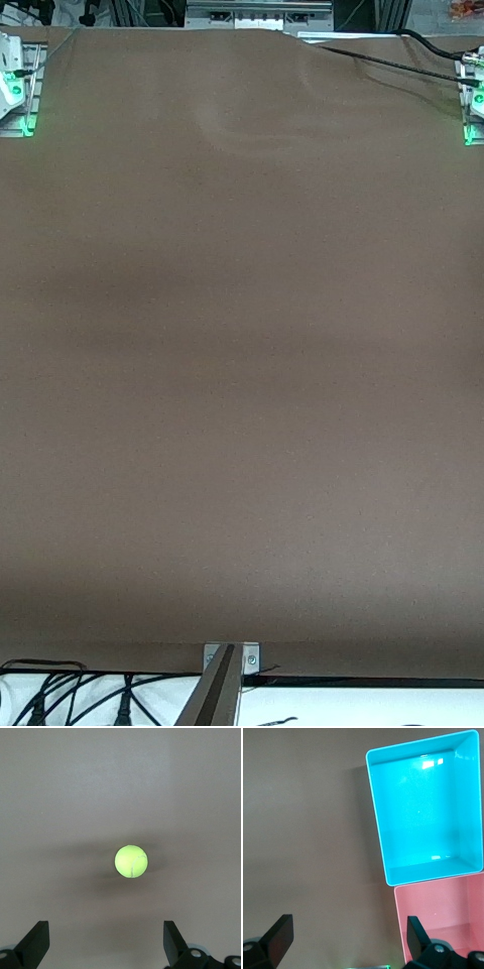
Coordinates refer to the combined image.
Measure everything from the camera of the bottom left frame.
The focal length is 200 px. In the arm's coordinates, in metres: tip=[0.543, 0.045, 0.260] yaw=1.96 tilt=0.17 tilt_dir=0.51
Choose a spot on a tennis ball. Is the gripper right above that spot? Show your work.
Tennis ball: pixel (131, 861)
Going straight down, the gripper lands at: (111, 848)
Gap right in the picture ≈ 0.038 m
Gap up in the picture ≈ -0.012 m
Picture right, in the arm's axes = (cos(yaw), sin(yaw)) = (cos(1.96), sin(1.96)) = (-0.379, 0.925)
Picture up, in the arm's axes = (-sin(yaw), cos(yaw)) = (-0.925, -0.379)
Move = gap right · picture right + gap up · picture up = 0.038 · (-0.379, 0.925) + (-0.012) · (-0.925, -0.379) = (-0.003, 0.040) m
New position = tip + move = (0.543, 0.045) + (-0.003, 0.040) = (0.540, 0.085) m
Distance to move = √((-0.003)² + 0.040²) = 0.040 m
Lined up (within 0.02 m)? 0.040 ≥ 0.02, so no
